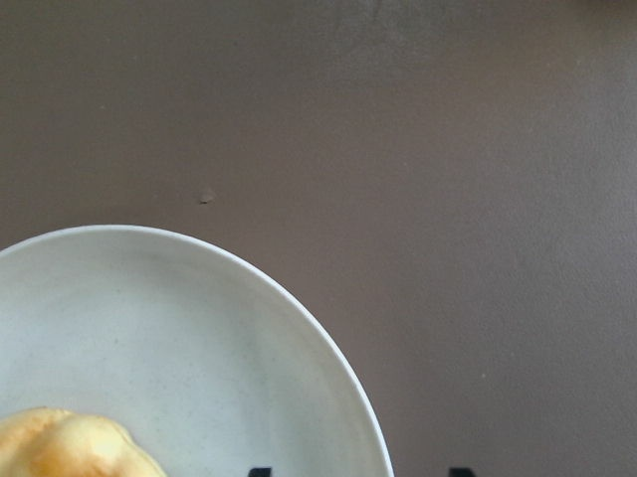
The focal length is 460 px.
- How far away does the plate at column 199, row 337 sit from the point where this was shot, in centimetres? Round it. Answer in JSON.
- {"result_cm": 18}
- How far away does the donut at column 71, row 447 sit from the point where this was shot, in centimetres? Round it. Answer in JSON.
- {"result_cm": 15}
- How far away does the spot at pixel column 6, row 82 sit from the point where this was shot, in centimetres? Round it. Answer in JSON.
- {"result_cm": 21}
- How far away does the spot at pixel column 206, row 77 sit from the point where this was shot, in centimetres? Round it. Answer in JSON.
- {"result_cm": 20}
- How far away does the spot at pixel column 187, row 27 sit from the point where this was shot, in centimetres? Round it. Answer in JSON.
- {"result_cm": 20}
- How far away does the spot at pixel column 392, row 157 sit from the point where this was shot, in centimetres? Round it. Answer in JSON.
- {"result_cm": 18}
